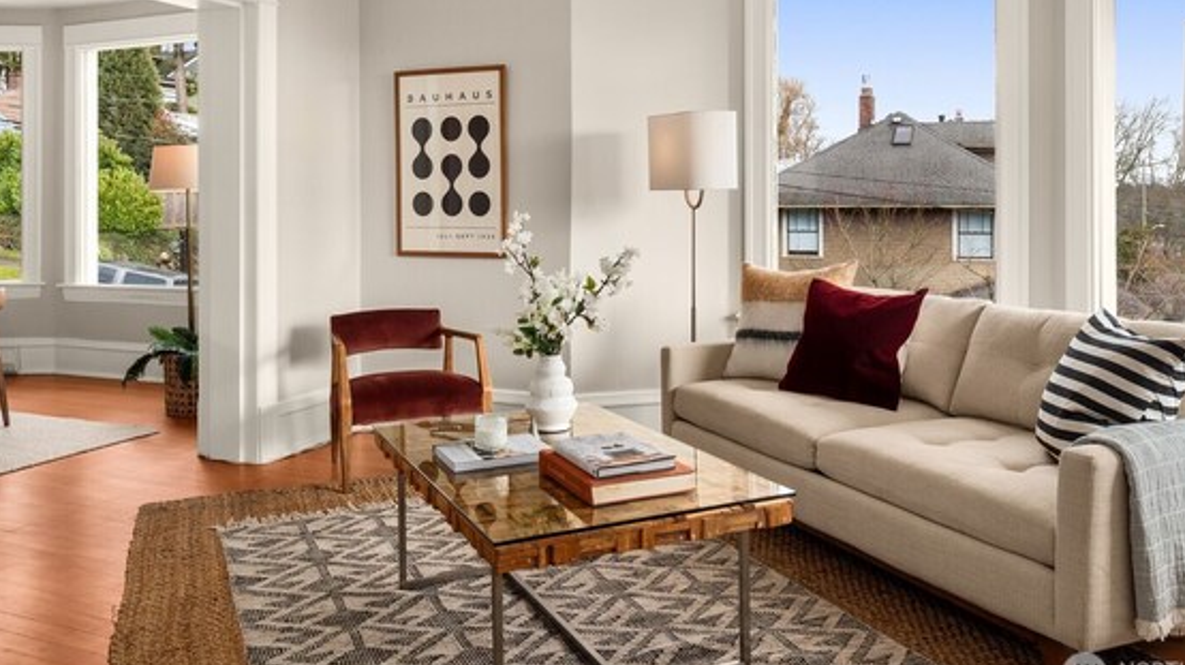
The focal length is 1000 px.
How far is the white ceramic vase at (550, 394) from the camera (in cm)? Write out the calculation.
Opposite edges: (542, 355), (558, 433)
Actual span ≈ 24.8 cm
Span in pixels = √((558 - 542)² + (433 - 355)²) = 80 px
Distance = focal length · actual span / span in pixels = 1000 · 24.8 / 80 = 310.0 cm
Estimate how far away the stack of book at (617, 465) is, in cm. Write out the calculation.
Opposite edges: (539, 473), (695, 463)
Actual span ≈ 38.3 cm
Span in pixels = √((695 - 539)² + (473 - 463)²) = 156 px
Distance = focal length · actual span / span in pixels = 1000 · 38.3 / 156 = 245.5 cm
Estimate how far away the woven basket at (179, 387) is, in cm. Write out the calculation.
Opposite edges: (174, 357), (177, 421)
Actual span ≈ 34.9 cm
Span in pixels = √((177 - 174)² + (421 - 357)²) = 64 px
Distance = focal length · actual span / span in pixels = 1000 · 34.9 / 64 = 545.3 cm
